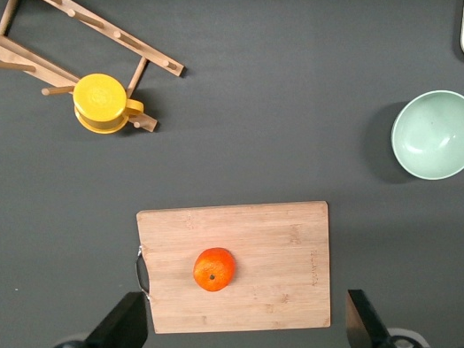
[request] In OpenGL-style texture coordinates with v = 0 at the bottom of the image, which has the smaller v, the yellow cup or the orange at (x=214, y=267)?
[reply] The orange
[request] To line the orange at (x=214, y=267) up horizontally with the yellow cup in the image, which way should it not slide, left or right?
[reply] Right
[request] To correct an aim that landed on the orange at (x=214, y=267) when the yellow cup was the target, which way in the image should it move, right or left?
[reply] Left
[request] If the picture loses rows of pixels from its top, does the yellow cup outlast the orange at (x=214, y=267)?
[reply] No
